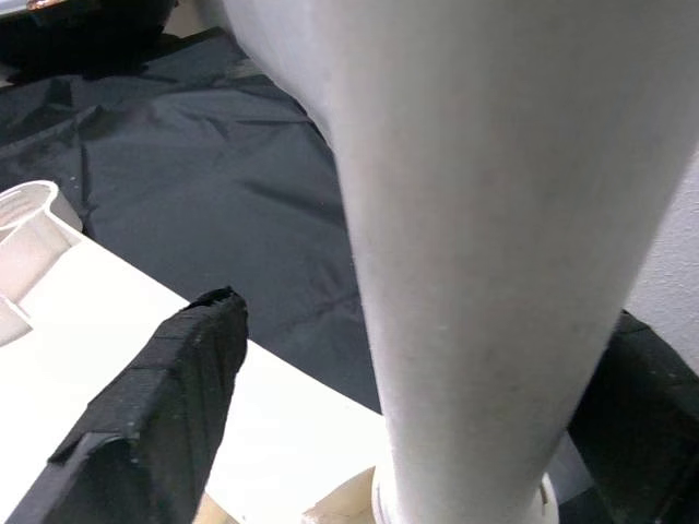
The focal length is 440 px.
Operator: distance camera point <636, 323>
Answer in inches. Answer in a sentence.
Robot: The distance between the camera and point <636, 323> comes out to 3.0 in.
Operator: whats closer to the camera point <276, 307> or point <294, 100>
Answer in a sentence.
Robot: Looking at point <276, 307> and point <294, 100>, the camera sits closer to point <276, 307>.
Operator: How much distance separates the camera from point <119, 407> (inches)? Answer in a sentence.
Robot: The distance between the camera and point <119, 407> comes out to 2.4 in.
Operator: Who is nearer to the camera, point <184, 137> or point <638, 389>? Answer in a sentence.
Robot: Between point <184, 137> and point <638, 389>, the one closer to the camera is point <638, 389>.
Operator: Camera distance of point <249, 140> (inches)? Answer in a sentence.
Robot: From where the picture was taken, point <249, 140> is about 15.8 in away.
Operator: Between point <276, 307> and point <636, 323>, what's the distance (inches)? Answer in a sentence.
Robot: From point <276, 307> to point <636, 323> it is 7.8 in.
